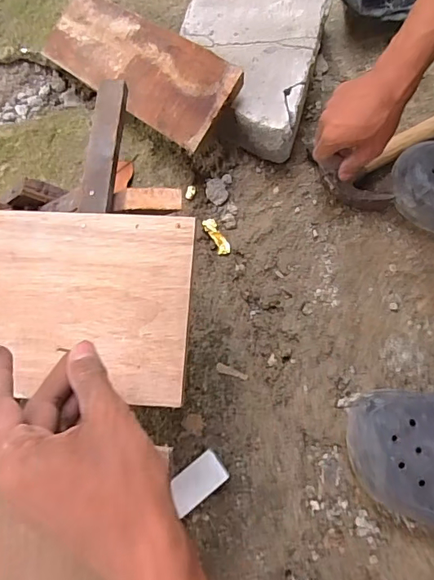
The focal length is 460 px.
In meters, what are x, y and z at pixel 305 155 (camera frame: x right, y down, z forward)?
(0.124, -0.191, 0.617)

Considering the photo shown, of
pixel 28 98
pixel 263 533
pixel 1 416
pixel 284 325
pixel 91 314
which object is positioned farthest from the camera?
pixel 28 98

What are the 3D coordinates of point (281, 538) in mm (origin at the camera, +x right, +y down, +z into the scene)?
(67, 246, 525)

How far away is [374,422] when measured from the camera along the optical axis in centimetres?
47.2

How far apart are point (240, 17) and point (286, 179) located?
241mm

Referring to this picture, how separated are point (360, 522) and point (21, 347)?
395 millimetres

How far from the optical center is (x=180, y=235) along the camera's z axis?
1.275 feet

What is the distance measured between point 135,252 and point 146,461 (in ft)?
0.59

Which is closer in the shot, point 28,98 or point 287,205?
point 287,205

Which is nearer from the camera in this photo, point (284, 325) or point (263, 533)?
point (263, 533)

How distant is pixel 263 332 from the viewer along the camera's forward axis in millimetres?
588

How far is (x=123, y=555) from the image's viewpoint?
0.24 meters

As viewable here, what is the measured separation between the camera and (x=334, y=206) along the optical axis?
600mm

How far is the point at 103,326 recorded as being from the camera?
1.248 ft

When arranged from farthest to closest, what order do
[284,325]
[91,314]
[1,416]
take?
[284,325] → [91,314] → [1,416]

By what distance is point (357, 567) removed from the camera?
517mm

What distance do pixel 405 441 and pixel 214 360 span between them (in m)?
0.22

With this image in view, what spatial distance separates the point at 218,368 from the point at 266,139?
0.951 ft

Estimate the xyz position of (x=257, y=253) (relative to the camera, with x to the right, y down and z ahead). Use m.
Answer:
(0.053, -0.053, 0.598)

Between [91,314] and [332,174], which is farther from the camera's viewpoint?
[332,174]

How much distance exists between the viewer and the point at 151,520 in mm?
248

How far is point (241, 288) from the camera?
59.9 centimetres

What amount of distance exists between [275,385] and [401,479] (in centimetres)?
15.8
